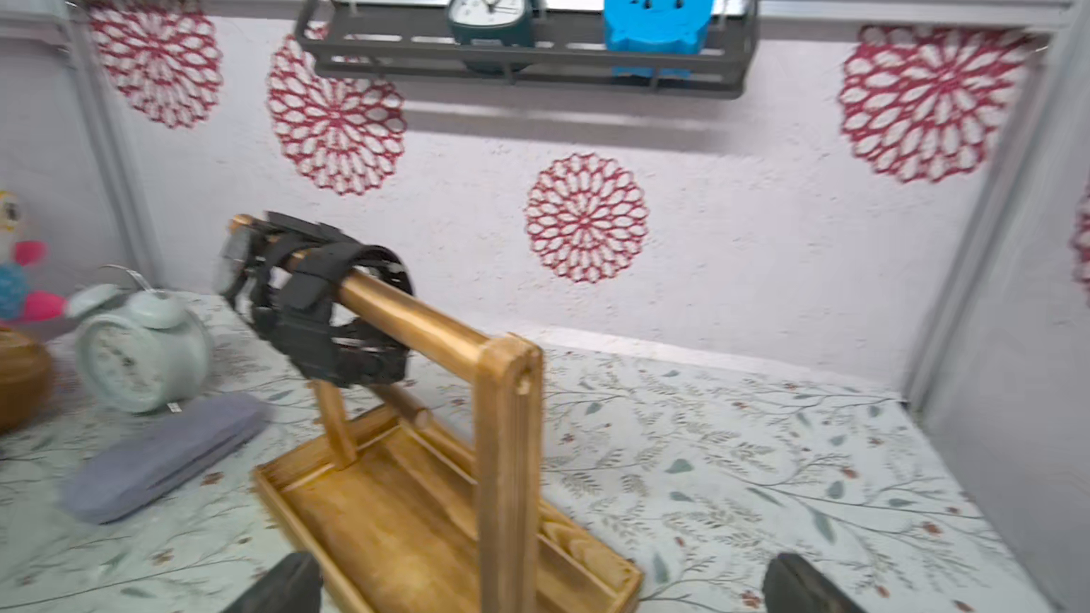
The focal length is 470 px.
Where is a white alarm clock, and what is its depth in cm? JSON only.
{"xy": [142, 340], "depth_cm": 47.5}
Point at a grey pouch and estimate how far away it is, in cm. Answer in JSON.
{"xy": [147, 464], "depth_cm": 40.5}
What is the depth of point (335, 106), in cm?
65.7
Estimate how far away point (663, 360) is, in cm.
64.8
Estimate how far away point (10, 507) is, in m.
0.401
